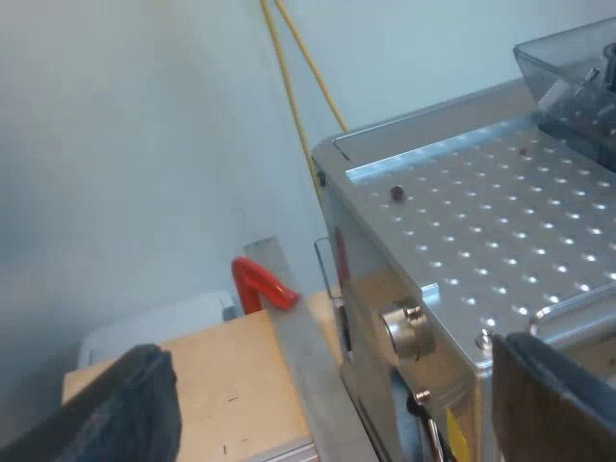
Farther one, the spot at (599, 356) or the spot at (71, 388)?
the spot at (71, 388)
When you look at this picture and think about how far things are from the camera, which would you say is nearer, the espresso machine at (462, 221) or the spot at (114, 140)?
the espresso machine at (462, 221)
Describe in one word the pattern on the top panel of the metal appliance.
Dotted
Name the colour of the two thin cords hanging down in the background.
Yellow
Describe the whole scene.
A silver metal appliance with a round knob on its side stands on the right, with a clear, dark-tinted container on top. To its left are a tan, flat surface, a curved red object and a pale box-like item, against a plain grey-blue background. Two dark, blurry shapes, probably the gripper's fingers, show at the bottom of the view.
Report the point-to-point distance between the spot at (141, 134) and the espresso machine at (462, 221). [centimeters] A rough figure will do.
59 centimetres
